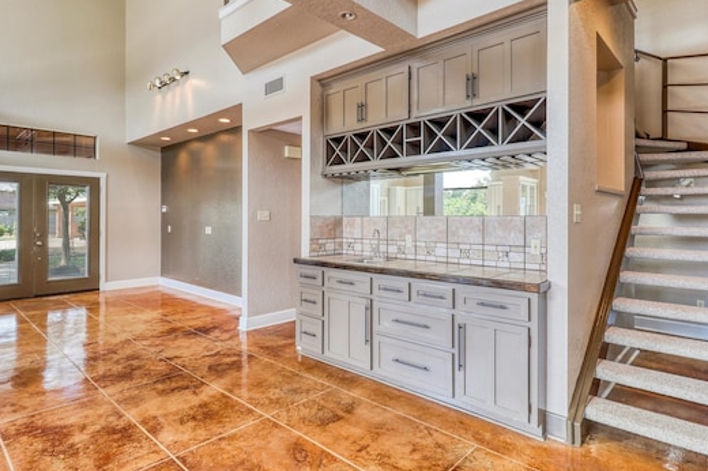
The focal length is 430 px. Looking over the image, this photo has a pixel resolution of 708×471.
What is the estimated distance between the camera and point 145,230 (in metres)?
8.15

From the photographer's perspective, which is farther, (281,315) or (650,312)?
(281,315)

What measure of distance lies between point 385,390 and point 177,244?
574 cm

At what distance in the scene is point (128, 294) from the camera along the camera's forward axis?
7311mm

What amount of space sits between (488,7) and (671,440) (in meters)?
2.80

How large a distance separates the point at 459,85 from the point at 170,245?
650 cm

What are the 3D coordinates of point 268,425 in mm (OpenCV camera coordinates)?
(-534, 1197, 2760)

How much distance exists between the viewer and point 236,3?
397 cm

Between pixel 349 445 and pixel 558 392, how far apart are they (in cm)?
128

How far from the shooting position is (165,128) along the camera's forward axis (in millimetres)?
6567

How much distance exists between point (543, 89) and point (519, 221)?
3.31ft

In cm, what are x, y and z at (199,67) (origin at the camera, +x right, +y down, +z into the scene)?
(-206, -225, 567)

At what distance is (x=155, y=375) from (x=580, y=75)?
12.9 ft

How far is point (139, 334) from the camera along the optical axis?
4915 mm

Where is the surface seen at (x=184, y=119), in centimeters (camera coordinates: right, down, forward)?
(-239, -166, 605)

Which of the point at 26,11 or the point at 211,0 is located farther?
the point at 26,11

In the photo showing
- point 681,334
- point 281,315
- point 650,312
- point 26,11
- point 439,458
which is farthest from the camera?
point 26,11

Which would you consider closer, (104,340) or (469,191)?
(469,191)

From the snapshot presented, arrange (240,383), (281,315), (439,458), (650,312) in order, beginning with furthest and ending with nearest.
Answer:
(281,315), (240,383), (650,312), (439,458)

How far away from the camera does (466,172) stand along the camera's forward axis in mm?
3642

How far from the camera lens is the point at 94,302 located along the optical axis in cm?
663

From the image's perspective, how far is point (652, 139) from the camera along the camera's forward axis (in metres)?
4.57

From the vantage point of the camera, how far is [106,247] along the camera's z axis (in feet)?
25.2
